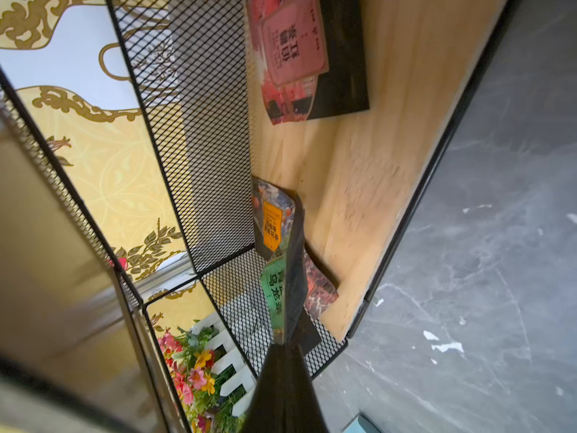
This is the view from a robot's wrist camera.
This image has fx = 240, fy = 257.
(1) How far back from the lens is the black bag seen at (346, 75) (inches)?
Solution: 5.1 inches
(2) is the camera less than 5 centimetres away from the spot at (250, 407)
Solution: No
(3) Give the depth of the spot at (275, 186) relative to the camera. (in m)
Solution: 0.226 metres
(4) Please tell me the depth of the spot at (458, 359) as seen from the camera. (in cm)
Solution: 16.4 centimetres
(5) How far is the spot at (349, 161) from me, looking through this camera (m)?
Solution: 0.154 metres
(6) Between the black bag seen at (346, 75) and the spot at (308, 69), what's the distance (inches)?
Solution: 1.0 inches
